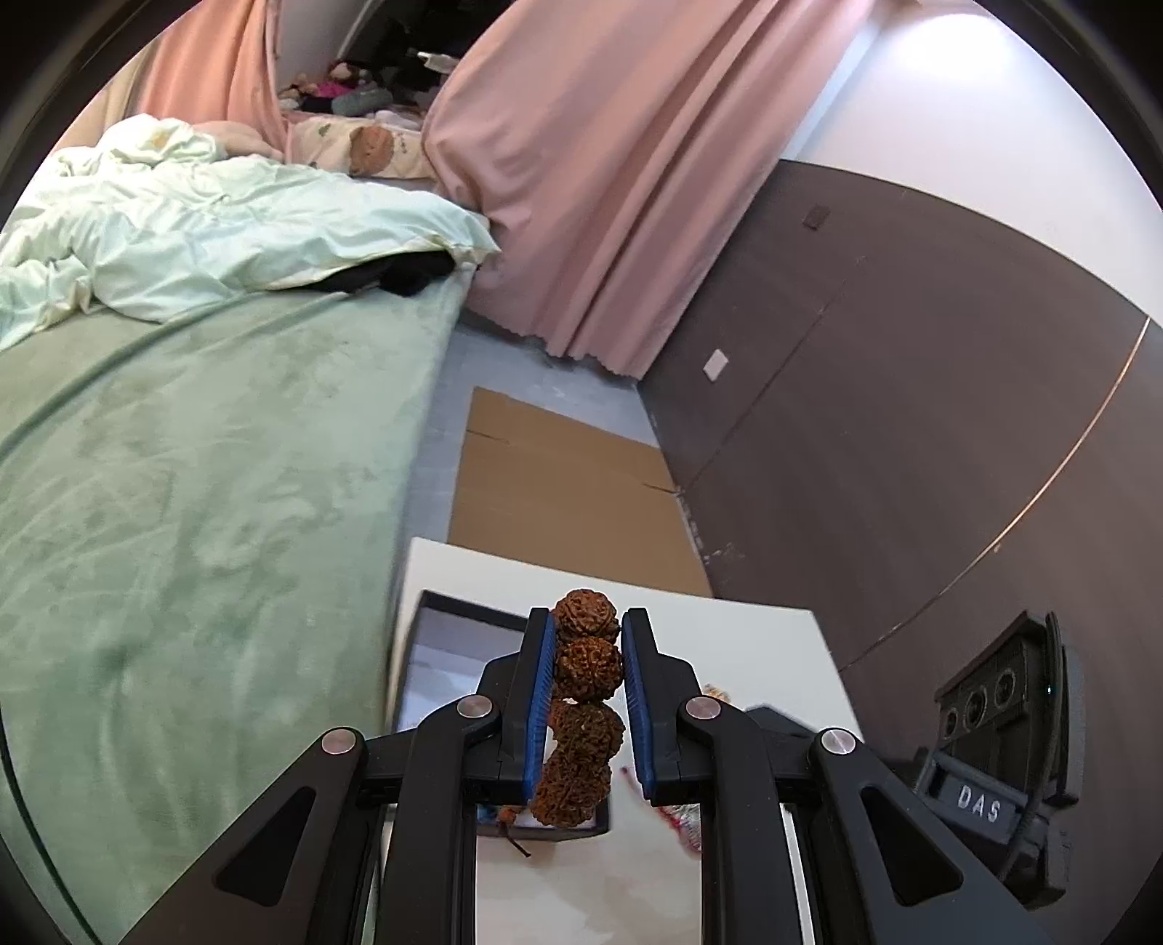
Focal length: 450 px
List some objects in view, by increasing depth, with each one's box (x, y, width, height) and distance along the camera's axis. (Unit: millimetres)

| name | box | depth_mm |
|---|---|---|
| black tray | [390, 590, 221, 253] | 219 |
| black cloth | [302, 250, 153, 47] | 562 |
| cardboard sheet | [449, 388, 263, 209] | 1120 |

